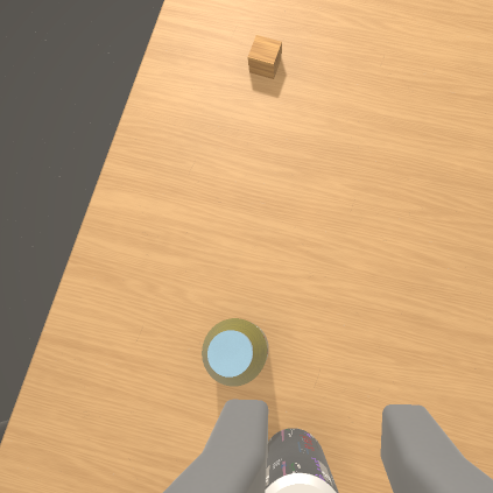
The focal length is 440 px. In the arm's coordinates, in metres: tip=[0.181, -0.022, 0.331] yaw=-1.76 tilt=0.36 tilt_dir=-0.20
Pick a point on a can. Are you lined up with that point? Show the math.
Can: pixel (297, 464)
Where the gripper would land: (289, 358)
Offset right in the image ≈ 0.003 m
Offset up in the image ≈ -0.055 m
Image right, in the arm's axes = (cos(yaw), sin(yaw)) = (cos(-1.76), sin(-1.76)) = (-0.188, -0.982)
Image up, in the arm's axes = (-sin(yaw), cos(yaw)) = (0.982, -0.188)
Move = offset right · image right + offset up · image up = 0.003 · (-0.188, -0.982) + (-0.055) · (0.982, -0.188) = (-0.055, 0.007) m
New position = tip + move = (0.181, -0.022) + (-0.055, 0.007) = (0.126, -0.015) m
Distance to move = √((-0.055)² + 0.007²) = 0.055 m
Lined up (within 0.02 m)? 0.055 ≥ 0.02, so no
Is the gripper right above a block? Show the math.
Block: pixel (265, 56)
Where the gripper would land: (289, 358)
Offset right in the image ≈ -0.031 m
Offset up in the image ≈ 0.288 m
Image right, in the arm's axes = (cos(yaw), sin(yaw)) = (cos(-1.76), sin(-1.76)) = (-0.188, -0.982)
Image up, in the arm's axes = (-sin(yaw), cos(yaw)) = (0.982, -0.188)
Move = offset right · image right + offset up · image up = -0.031 · (-0.188, -0.982) + 0.288 · (0.982, -0.188) = (0.289, -0.024) m
New position = tip + move = (0.181, -0.022) + (0.289, -0.024) = (0.470, -0.046) m
Distance to move = √(0.289² + (-0.024)²) = 0.290 m
Lined up (within 0.02 m)? 0.290 ≥ 0.02, so no
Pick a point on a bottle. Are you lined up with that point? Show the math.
Bottle: pixel (234, 352)
Where the gripper would land: (289, 358)
Offset right in the image ≈ -0.039 m
Offset up in the image ≈ 0.008 m
Image right, in the arm's axes = (cos(yaw), sin(yaw)) = (cos(-1.76), sin(-1.76)) = (-0.188, -0.982)
Image up, in the arm's axes = (-sin(yaw), cos(yaw)) = (0.982, -0.188)
Move = offset right · image right + offset up · image up = -0.039 · (-0.188, -0.982) + 0.008 · (0.982, -0.188) = (0.015, 0.037) m
New position = tip + move = (0.181, -0.022) + (0.015, 0.037) = (0.196, 0.015) m
Distance to move = √(0.015² + 0.037²) = 0.040 m
Lined up (within 0.02 m)? 0.040 ≥ 0.02, so no
